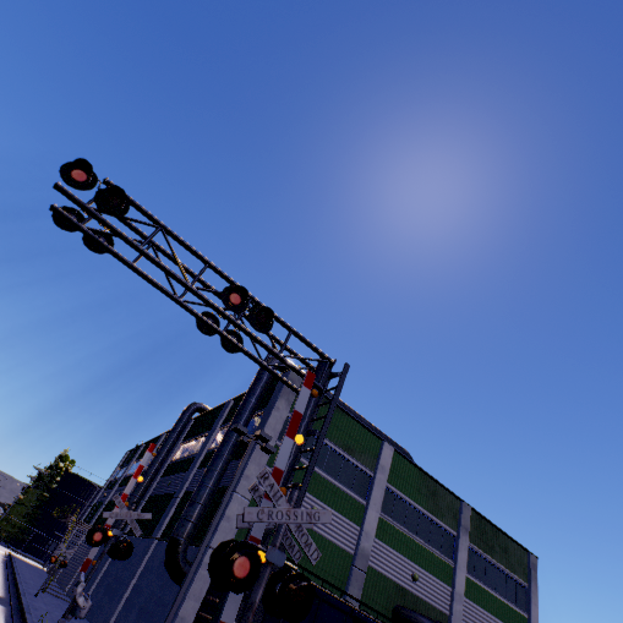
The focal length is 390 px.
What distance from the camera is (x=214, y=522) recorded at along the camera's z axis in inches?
645

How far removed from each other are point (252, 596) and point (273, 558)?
641mm

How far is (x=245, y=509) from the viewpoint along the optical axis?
265 inches

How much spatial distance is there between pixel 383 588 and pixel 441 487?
27.0 feet

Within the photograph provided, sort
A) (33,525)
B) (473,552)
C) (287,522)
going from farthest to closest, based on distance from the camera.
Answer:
(33,525)
(473,552)
(287,522)

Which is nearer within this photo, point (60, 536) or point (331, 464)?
point (331, 464)

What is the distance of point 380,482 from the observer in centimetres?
2368

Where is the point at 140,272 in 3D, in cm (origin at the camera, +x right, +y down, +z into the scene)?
(-415, -88, 928)

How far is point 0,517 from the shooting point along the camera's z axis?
54596mm

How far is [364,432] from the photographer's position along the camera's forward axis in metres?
24.8

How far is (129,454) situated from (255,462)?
39.1 m

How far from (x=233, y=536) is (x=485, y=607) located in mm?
18894

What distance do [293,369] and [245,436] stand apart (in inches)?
439

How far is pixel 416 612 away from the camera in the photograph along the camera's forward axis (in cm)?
2070

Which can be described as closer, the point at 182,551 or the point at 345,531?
the point at 182,551

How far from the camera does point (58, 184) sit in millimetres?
8112

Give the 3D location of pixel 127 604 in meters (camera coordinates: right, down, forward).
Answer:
(-9.73, 15.56, 19.63)

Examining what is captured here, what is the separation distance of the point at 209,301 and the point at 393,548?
2081 cm

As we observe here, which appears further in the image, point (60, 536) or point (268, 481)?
point (60, 536)

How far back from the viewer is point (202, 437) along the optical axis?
29261 mm

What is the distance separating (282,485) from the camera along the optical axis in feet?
28.6

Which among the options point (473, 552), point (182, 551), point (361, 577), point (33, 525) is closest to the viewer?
point (182, 551)

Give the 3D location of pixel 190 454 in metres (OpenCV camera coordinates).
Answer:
(-9.12, 10.89, 28.44)
